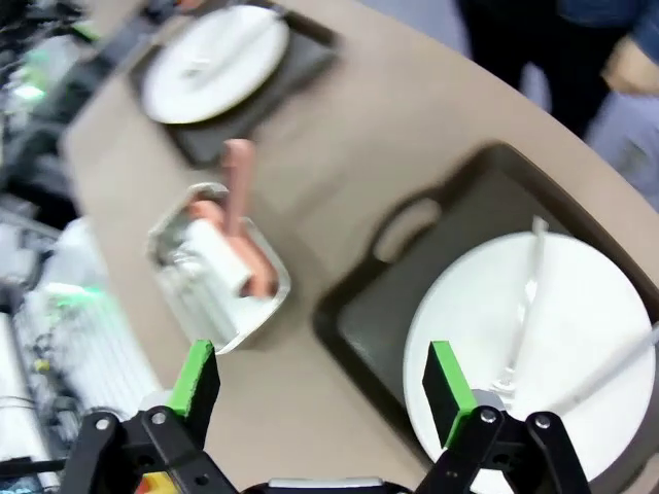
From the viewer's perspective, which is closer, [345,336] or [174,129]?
[345,336]

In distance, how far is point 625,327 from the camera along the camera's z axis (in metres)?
0.277

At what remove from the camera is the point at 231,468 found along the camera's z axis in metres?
0.382

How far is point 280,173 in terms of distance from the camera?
18.20 inches

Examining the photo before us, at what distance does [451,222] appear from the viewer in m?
0.380

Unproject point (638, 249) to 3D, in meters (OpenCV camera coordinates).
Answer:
(0.335, -0.004, 0.308)

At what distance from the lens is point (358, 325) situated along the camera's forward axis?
379 millimetres

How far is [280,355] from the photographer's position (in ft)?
1.314

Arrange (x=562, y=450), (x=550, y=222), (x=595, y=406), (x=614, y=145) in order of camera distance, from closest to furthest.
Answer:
(x=562, y=450)
(x=595, y=406)
(x=550, y=222)
(x=614, y=145)

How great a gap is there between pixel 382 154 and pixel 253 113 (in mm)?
206

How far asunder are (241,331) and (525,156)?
375 mm

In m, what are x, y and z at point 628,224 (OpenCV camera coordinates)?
(0.329, -0.032, 0.318)

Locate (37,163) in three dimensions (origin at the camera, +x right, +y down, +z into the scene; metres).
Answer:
(-1.382, -0.427, 1.337)

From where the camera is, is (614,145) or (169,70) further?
(614,145)

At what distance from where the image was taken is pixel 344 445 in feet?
1.158

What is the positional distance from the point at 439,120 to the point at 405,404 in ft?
1.057

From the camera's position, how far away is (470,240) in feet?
1.213

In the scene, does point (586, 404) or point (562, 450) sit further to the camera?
point (586, 404)

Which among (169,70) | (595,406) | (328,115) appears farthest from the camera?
(169,70)

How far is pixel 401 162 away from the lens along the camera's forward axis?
1.371ft

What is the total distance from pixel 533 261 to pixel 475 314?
0.077 meters

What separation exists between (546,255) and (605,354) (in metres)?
0.117

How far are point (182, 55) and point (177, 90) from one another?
9.7 cm
